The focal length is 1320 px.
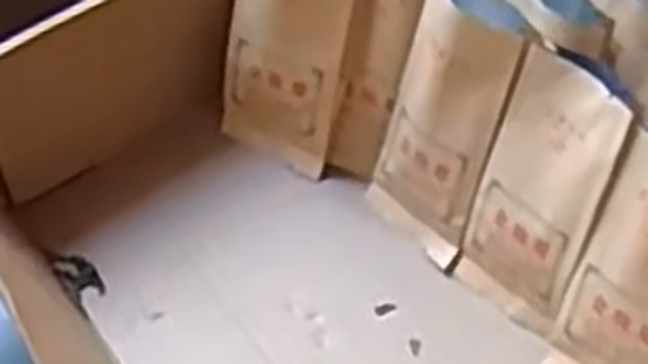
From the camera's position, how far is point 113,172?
0.580m

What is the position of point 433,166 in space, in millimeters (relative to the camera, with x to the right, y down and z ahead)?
(44, -6, 525)

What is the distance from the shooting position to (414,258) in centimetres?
54.3

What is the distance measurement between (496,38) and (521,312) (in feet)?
0.368

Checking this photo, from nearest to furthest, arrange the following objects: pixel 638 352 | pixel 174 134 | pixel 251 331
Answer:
pixel 638 352 < pixel 251 331 < pixel 174 134

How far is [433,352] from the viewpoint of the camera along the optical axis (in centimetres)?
51.9

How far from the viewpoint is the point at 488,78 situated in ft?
1.617

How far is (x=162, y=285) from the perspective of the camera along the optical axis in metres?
0.545

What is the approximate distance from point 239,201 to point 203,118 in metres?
0.049

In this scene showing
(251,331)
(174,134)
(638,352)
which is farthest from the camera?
(174,134)

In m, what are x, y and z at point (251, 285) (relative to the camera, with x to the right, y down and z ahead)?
(-0.029, 0.041, 0.539)

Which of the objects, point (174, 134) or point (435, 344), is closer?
point (435, 344)

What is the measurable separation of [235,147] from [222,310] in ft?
0.279

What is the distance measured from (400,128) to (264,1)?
0.076m

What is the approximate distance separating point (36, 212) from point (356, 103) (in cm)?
14.2

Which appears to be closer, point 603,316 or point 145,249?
point 603,316

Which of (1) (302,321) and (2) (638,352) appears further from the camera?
(1) (302,321)

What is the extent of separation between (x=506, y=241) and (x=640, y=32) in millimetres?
96

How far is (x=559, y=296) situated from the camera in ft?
1.629

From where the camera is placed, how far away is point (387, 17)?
0.532m

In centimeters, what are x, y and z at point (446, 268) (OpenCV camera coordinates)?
(5.0, 3.5, 53.7)

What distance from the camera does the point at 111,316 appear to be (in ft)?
1.771

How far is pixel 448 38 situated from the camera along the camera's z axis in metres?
0.497
